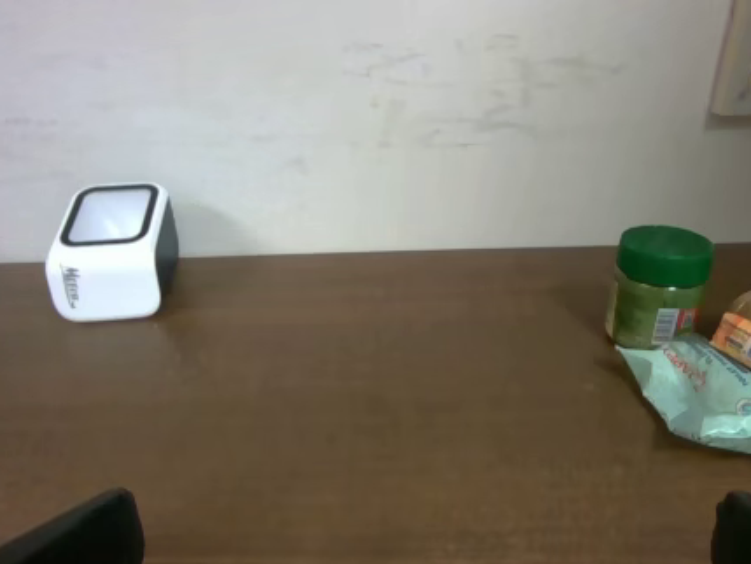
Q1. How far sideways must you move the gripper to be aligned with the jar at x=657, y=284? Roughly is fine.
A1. Estimate: 0.17 metres to the right.

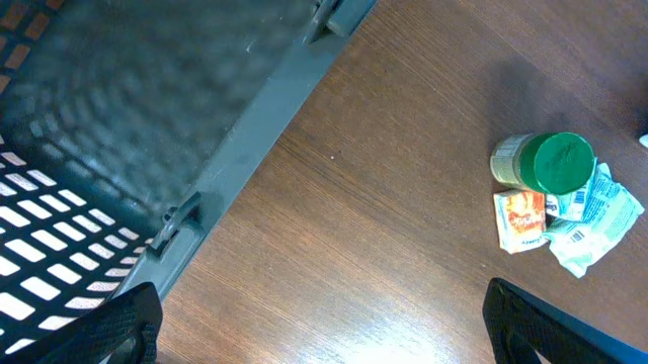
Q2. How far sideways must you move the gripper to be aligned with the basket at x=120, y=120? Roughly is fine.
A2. Estimate: 0.22 metres to the left.

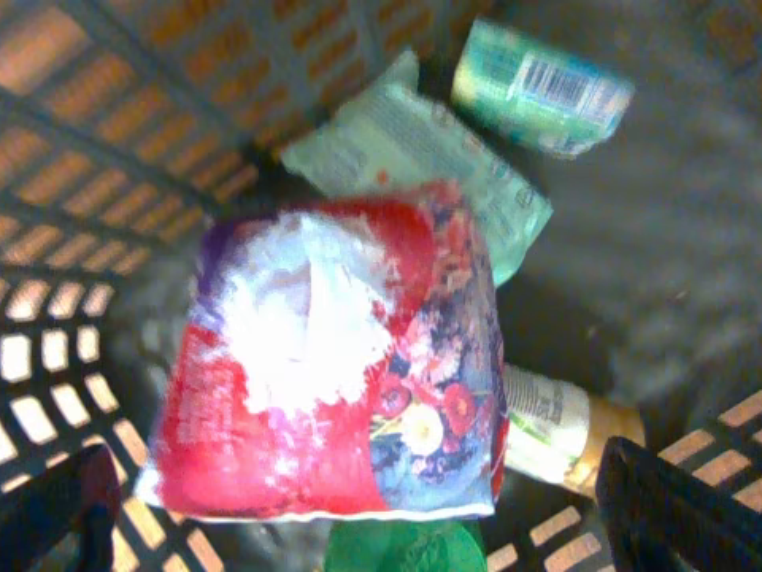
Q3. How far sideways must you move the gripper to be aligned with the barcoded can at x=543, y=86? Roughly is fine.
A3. Estimate: 0.08 metres to the right.

